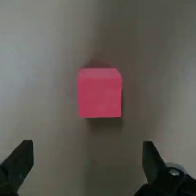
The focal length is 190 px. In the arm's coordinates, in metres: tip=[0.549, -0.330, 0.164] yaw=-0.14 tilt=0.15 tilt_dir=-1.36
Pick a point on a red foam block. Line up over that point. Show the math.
Red foam block: pixel (99, 93)
Going straight down, the gripper lands at: (90, 101)
Gap right in the picture ≈ 0.012 m
Gap up in the picture ≈ 0.012 m
Picture right, in the arm's axes = (cos(yaw), sin(yaw)) = (cos(-0.14), sin(-0.14)) = (0.990, -0.140)
Picture up, in the arm's axes = (-sin(yaw), cos(yaw)) = (0.140, 0.990)
Move = gap right × picture right + gap up × picture up = 0.012 × (0.990, -0.140) + 0.012 × (0.140, 0.990) = (0.014, 0.010) m
New position = tip + move = (0.549, -0.330) + (0.014, 0.010) = (0.563, -0.320) m
Distance to move = √(0.014² + 0.010²) = 0.017 m
Lined up before the move (within 0.02 m)? 0.017 < 0.02, so yes
